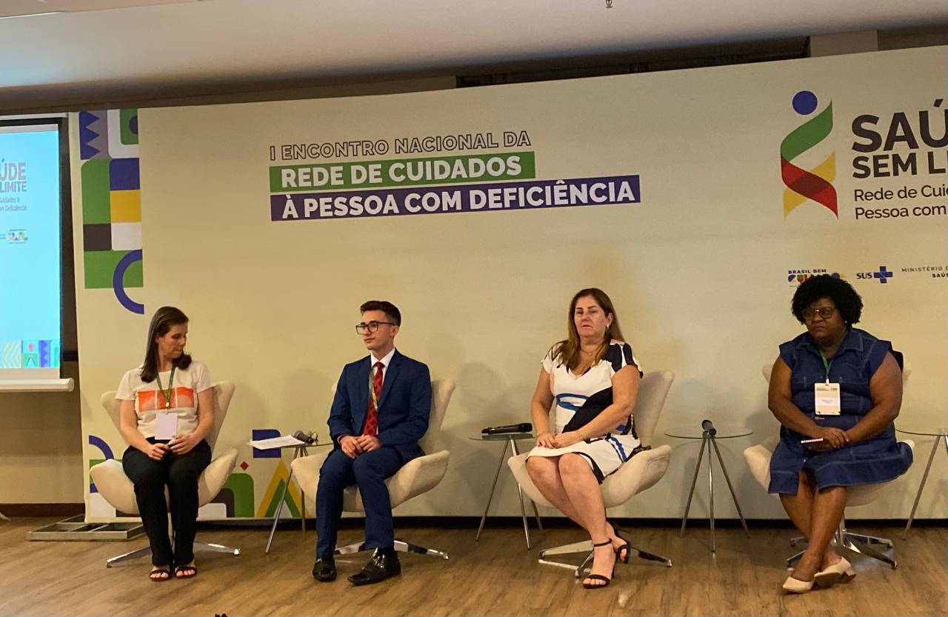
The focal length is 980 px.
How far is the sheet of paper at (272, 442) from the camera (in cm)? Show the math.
Opposite edges: (248, 444), (304, 442)
Actual size across the line of sight: about 28.3 cm
Apparent size = sqrt((304 - 248)^2 + (444 - 442)^2) = 56 px
Depth = focal length * actual size / apparent size = 980 * 28.3 / 56 = 495.2 cm
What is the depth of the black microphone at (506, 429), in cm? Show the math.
Opposite edges: (481, 430), (532, 427)
Actual size across the line of sight: about 26.2 cm
Apparent size = sqrt((532 - 481)^2 + (430 - 427)^2) = 51 px
Depth = focal length * actual size / apparent size = 980 * 26.2 / 51 = 503.5 cm
